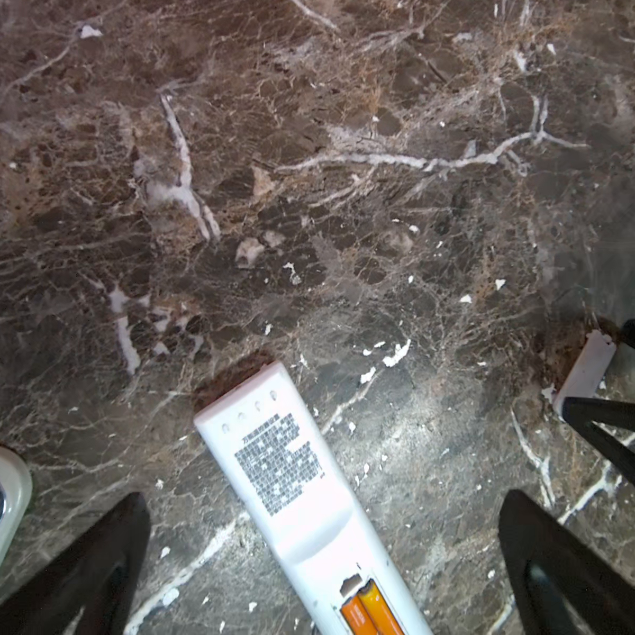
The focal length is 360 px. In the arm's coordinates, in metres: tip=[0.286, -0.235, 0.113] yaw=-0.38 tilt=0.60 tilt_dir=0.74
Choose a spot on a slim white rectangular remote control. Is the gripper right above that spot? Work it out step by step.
Slim white rectangular remote control: pixel (263, 437)
Going straight down, the gripper lands at: (269, 429)
Error right in the image ≈ -0.003 m
Error up in the image ≈ -0.003 m
Image right, in the arm's axes = (cos(yaw), sin(yaw)) = (cos(-0.38), sin(-0.38)) = (0.929, -0.371)
Image up, in the arm's axes = (-sin(yaw), cos(yaw)) = (0.371, 0.929)
Move = error right * image right + error up * image up = -0.003 * (0.929, -0.371) + (-0.003) * (0.371, 0.929) = (-0.004, -0.002) m
Goal = tip + move = (0.286, -0.235) + (-0.004, -0.002) = (0.282, -0.237) m
Length of the move = sqrt((-0.004)^2 + (-0.002)^2) = 0.004 m
Lined up (within 0.02 m)? 0.004 < 0.02, so yes
